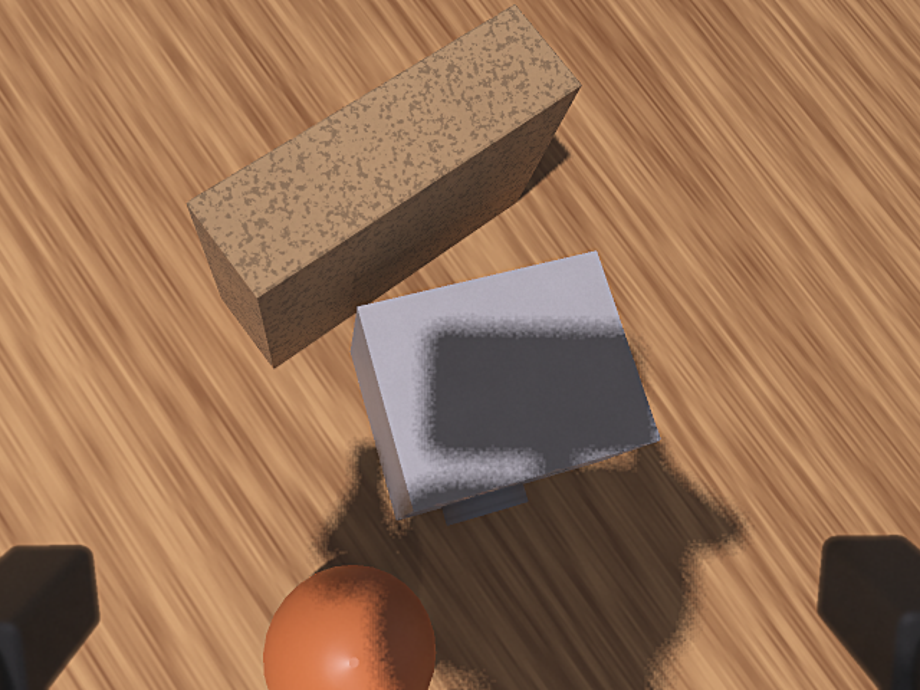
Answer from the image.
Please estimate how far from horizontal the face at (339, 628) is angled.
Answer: Around 23°.
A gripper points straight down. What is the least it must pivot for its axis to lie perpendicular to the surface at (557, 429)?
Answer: Around 0°.
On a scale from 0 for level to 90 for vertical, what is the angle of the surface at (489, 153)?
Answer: Around 89°.
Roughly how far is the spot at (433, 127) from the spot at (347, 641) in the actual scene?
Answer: Around 15.9 cm.
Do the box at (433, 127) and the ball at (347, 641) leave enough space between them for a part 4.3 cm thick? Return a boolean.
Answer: True
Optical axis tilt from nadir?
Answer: Around 17°.
